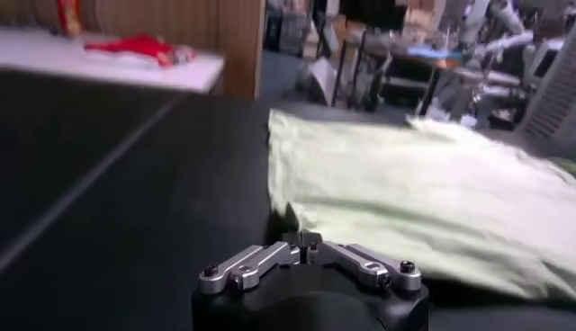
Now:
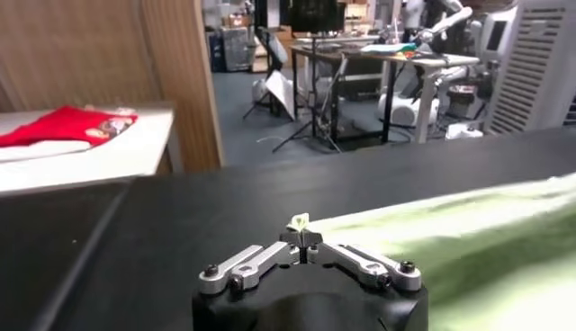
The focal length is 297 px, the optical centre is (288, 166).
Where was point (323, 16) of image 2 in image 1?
[379, 12]
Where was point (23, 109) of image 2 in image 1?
[107, 32]
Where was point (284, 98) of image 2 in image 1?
[325, 85]
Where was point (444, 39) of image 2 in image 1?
[498, 60]
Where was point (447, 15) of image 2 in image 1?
[507, 36]
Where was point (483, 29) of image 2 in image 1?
[536, 54]
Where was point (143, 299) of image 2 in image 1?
[188, 143]
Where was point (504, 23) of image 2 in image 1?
[555, 52]
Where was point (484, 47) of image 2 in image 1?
[532, 72]
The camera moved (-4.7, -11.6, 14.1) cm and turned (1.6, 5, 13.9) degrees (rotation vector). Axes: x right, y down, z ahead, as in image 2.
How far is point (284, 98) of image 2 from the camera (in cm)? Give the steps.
In image 1: (325, 85)
Lens distortion: small
With the camera's turn undone = (325, 85) rotated by (-1.6, -5, -13.9) degrees = (280, 91)
Shift in y = 91 - 98 = -7 px, too small to triangulate
Depth by eye ≈ 320.3 cm
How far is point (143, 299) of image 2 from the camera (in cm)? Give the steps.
In image 1: (188, 143)
Lens distortion: small
With the camera's turn undone = (188, 143) rotated by (-1.6, -5, -13.9) degrees = (157, 179)
Shift in y = 179 - 299 = -120 px
Pixels from centre = 179 - 166 = 13 px
Depth = (focal length · move down - pixels from centre · move ahead) / shift = (297 · (-11.6) - 13 · 14.1) / (-120) = (-3445.2 - 183.3) / (-120) = -3628.5 / (-120) = 30.2 cm
